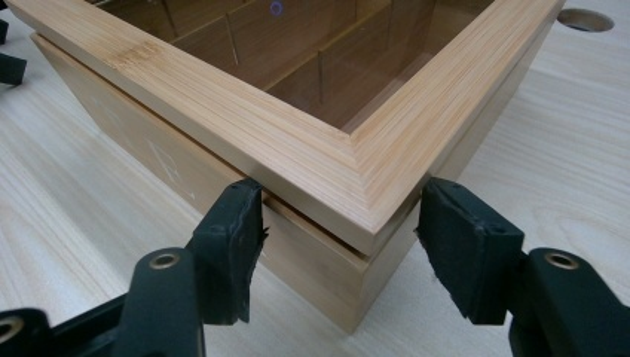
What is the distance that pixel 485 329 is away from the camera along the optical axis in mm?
148

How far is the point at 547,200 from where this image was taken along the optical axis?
0.190 m

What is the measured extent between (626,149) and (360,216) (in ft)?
0.798

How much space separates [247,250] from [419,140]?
0.172ft

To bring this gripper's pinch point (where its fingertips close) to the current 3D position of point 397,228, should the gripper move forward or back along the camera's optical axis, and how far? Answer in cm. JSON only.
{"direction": "back", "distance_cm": 2.6}

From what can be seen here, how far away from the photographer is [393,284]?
162 mm

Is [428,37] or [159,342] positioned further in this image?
[428,37]

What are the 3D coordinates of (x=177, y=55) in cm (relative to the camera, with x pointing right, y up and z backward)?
(-5.0, 4.5, -11.8)

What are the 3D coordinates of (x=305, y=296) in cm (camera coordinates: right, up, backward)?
(-0.4, -5.7, -15.6)

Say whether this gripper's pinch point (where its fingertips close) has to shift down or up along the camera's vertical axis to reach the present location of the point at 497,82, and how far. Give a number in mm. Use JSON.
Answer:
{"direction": "up", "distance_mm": 39}

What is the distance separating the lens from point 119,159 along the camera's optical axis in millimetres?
222

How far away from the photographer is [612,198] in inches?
7.44

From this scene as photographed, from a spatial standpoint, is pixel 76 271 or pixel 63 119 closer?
pixel 76 271

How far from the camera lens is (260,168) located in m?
0.083

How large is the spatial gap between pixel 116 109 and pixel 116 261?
82mm

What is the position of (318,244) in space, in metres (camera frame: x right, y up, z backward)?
(0.001, -0.018, -0.087)

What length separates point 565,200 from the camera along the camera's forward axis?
0.622 feet

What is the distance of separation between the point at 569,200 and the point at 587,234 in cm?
2.3

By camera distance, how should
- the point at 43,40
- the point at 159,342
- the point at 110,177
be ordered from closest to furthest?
the point at 159,342 → the point at 43,40 → the point at 110,177

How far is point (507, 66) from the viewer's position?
0.113m

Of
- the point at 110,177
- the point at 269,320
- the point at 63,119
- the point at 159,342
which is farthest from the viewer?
the point at 63,119

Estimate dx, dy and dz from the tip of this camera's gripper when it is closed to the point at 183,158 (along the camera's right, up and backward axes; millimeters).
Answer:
(-61, 14, -17)

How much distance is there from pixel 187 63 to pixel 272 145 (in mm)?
55

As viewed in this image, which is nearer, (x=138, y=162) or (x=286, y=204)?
(x=286, y=204)

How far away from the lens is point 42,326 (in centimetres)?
5.5

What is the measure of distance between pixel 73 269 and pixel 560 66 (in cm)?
38.2

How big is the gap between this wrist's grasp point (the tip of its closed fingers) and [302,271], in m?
0.031
